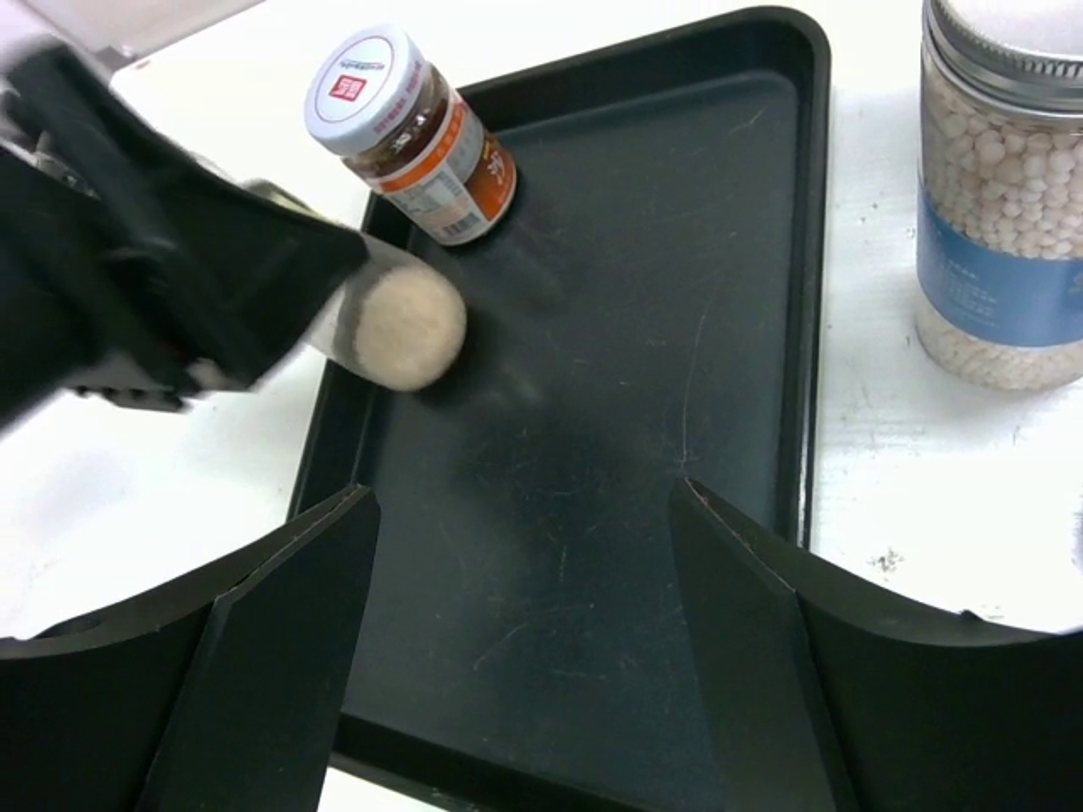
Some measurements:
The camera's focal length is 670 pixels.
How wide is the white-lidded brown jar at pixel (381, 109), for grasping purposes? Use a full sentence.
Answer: Edge to edge, the white-lidded brown jar at pixel (381, 109) spans 2.3 in.
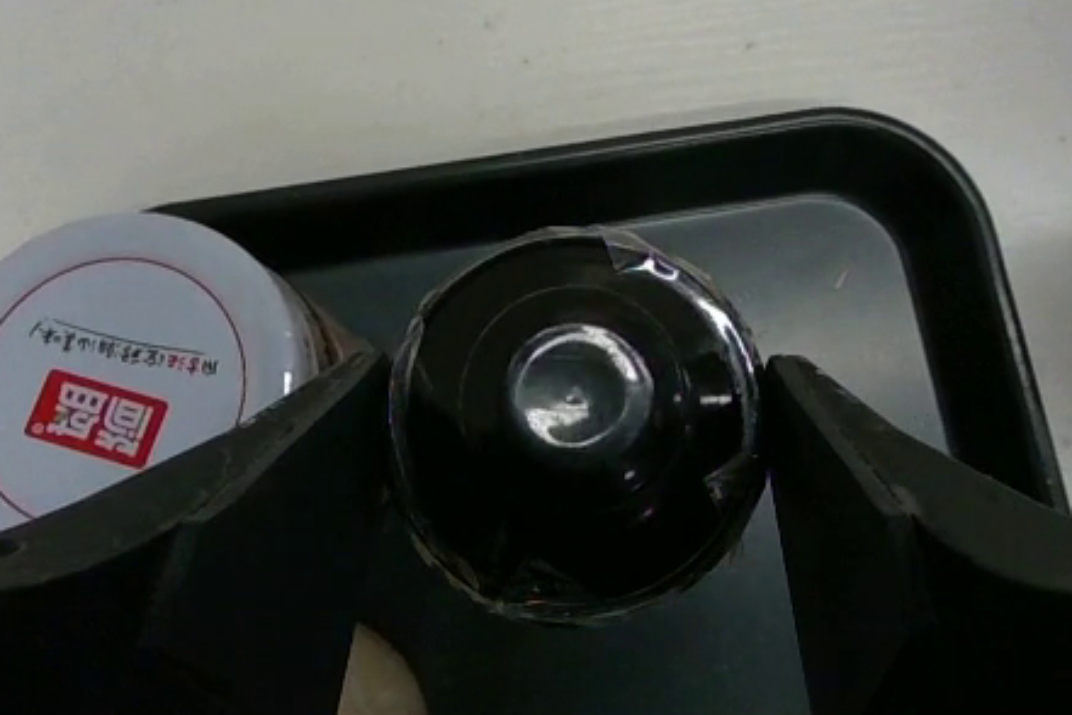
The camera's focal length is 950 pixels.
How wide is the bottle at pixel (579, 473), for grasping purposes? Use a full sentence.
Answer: Edge to edge, the bottle at pixel (579, 473) spans 2.0 in.
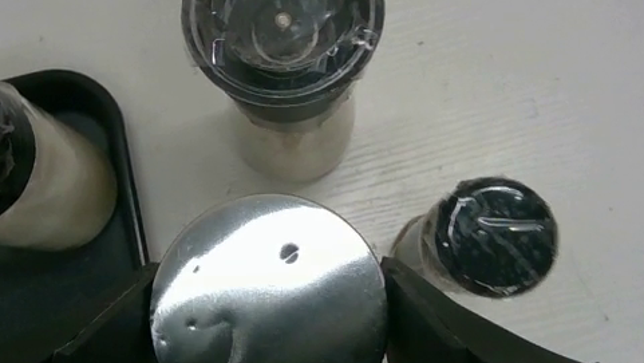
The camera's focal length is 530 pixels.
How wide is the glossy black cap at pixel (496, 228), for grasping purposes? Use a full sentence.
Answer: Edge to edge, the glossy black cap at pixel (496, 228) spans 1.6 in.
